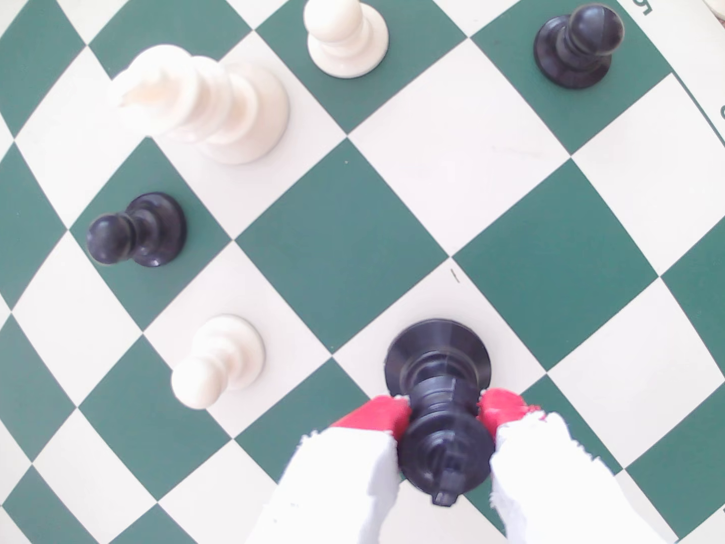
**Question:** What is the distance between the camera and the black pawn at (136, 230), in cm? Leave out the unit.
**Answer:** 13

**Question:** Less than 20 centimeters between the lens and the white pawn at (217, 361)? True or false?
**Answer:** True.

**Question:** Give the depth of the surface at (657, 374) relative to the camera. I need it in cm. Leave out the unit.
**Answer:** 14

